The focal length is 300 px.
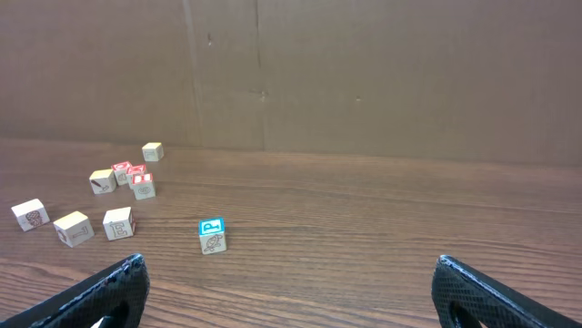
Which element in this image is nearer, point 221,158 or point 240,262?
point 240,262

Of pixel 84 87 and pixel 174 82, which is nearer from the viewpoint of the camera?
pixel 174 82

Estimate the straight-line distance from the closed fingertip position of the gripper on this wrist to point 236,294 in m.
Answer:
0.25

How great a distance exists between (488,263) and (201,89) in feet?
1.88

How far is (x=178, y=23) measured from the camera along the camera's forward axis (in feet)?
1.87

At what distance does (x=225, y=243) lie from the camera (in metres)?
0.37

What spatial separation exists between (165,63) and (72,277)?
43.7 cm

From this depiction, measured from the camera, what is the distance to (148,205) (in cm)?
46.9

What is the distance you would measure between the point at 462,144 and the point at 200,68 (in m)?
0.54

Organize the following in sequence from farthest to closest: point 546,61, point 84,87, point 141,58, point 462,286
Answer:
point 84,87 > point 141,58 > point 546,61 > point 462,286

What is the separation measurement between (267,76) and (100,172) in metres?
0.35

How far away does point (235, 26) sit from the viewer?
1.814ft

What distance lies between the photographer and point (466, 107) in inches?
21.14

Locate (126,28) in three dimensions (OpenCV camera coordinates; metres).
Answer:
(-0.329, -0.273, 0.596)

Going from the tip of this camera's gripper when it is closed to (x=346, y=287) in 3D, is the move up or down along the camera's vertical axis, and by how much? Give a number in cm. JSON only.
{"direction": "down", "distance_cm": 10.0}

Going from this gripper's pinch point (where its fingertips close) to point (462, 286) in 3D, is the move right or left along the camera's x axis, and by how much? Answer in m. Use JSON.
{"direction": "right", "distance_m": 0.047}

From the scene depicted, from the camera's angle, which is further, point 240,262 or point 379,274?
point 240,262

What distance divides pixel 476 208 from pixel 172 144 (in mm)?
625

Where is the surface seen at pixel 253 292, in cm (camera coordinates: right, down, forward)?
(-3.8, 13.8, 31.6)

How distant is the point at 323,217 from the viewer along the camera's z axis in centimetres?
43.2

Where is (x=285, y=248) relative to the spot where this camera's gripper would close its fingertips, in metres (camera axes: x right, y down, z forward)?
(-0.003, 0.074, 0.281)

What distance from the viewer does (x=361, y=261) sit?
35.0 cm

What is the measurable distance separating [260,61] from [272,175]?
22.2cm

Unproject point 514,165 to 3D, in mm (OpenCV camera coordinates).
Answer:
(436, 5, 564)

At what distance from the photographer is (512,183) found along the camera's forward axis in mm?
505

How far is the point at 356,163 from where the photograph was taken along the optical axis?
0.59 meters

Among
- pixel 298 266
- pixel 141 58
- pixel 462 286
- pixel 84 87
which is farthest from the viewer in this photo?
pixel 84 87
